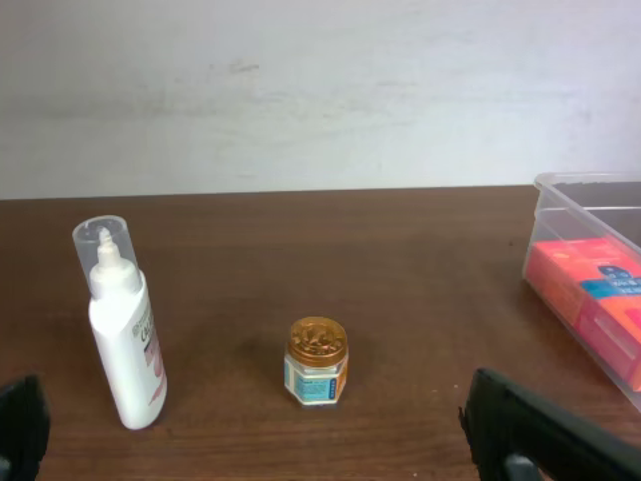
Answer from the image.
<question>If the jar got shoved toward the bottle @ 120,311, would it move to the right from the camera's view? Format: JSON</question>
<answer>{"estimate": "no"}</answer>
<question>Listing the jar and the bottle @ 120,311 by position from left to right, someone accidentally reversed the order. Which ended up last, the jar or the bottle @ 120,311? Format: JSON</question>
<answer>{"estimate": "the bottle"}</answer>
